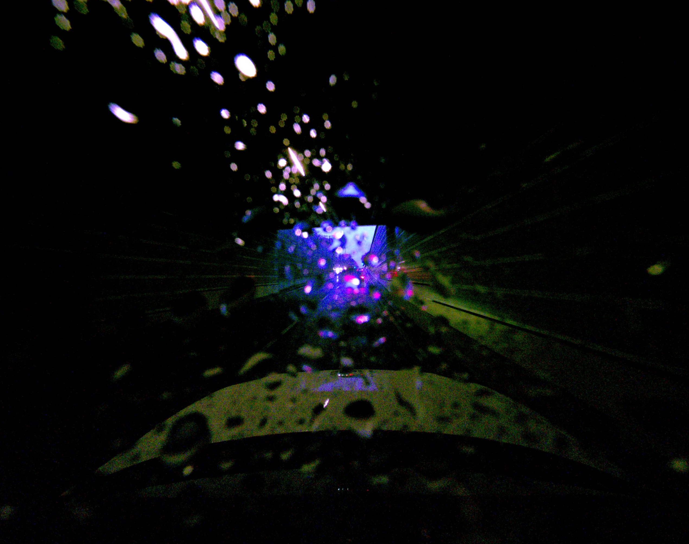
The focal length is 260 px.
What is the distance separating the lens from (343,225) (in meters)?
18.9

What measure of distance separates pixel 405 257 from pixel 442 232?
5671mm

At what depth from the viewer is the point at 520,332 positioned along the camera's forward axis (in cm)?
394

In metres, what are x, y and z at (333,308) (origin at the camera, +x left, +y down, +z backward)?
(0.46, 1.49, -10.77)

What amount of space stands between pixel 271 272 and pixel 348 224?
250 inches

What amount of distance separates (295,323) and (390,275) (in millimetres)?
11470

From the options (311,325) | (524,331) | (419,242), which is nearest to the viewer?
(524,331)

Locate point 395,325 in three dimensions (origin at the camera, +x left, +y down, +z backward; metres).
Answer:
(-1.46, 1.50, -7.51)

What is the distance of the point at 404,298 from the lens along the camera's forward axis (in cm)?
1378

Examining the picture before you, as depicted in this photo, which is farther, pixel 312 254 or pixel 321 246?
pixel 321 246

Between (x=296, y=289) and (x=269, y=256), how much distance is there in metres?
4.86

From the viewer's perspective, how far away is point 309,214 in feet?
53.1

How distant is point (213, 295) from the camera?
437 inches

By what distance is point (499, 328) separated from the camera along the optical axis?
4.49 metres

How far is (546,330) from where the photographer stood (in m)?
3.40

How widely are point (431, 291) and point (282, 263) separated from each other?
15.6 meters

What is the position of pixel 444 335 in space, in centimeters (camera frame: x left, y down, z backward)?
(-230, 143, -603)

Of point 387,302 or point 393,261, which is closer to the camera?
point 387,302

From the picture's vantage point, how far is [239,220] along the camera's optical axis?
13592mm

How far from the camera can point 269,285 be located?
17.8m

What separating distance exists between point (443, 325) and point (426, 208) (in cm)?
409

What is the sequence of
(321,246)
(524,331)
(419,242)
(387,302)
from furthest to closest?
(321,246) > (387,302) > (419,242) > (524,331)

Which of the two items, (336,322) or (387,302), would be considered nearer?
(336,322)
